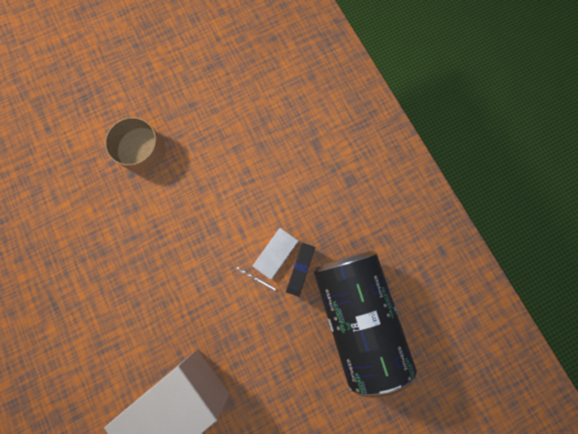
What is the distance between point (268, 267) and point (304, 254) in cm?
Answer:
4.7 cm
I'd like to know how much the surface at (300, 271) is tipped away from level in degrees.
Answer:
0 deg
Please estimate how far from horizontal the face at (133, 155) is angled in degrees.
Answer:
0 deg
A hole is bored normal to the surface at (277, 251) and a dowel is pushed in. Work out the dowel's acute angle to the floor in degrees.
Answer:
90 deg
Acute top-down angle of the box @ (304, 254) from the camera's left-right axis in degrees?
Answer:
71 deg
